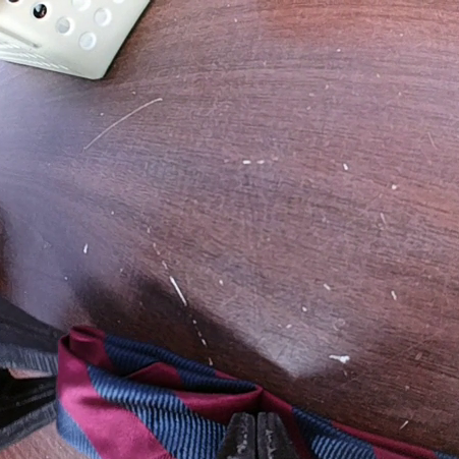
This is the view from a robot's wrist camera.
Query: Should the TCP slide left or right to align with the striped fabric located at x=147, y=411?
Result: Left.
